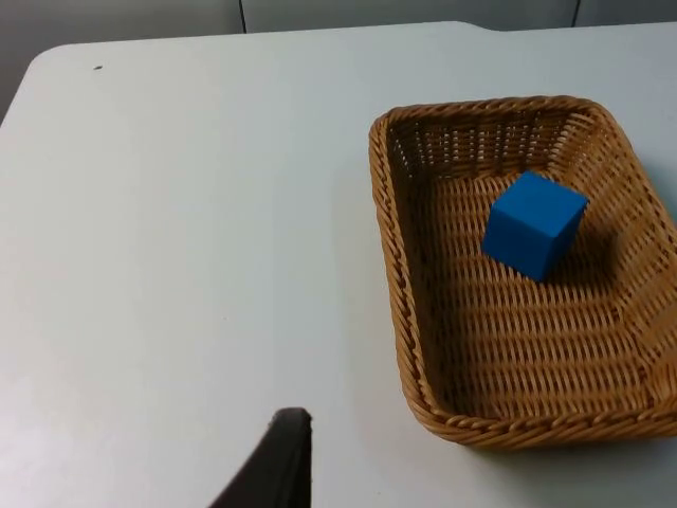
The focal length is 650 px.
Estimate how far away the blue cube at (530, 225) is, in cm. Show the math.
Actual span ≈ 6.8 cm
Opposite edges: (510, 266), (552, 182)
Span in the image = √((552 − 510)² + (266 − 182)²) = 94 px
Depth = focal length × actual span ÷ span in the image = 650 × 6.8 ÷ 94 = 47.0 cm
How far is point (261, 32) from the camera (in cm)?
81.5
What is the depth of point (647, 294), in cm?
45.0
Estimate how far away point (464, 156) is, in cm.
56.5
